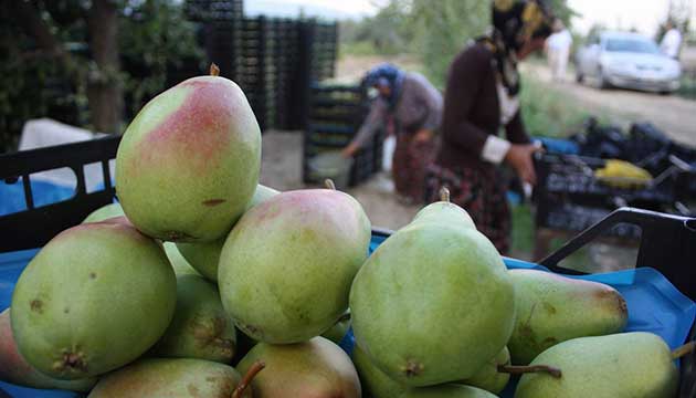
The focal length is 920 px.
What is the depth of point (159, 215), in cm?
220.7
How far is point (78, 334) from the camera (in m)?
2.14
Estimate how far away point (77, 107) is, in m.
5.15
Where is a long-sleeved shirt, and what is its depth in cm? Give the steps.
Position in the image: (473, 111)
Edge pixels: (471, 167), (476, 44)
Size in the image = sqrt((476 - 471)**2 + (167 - 44)**2) = 123 px
Real size ~ 49.7 cm
Depth = focal length * real size / size in the image = 920 * 49.7 / 123 = 371.7 cm
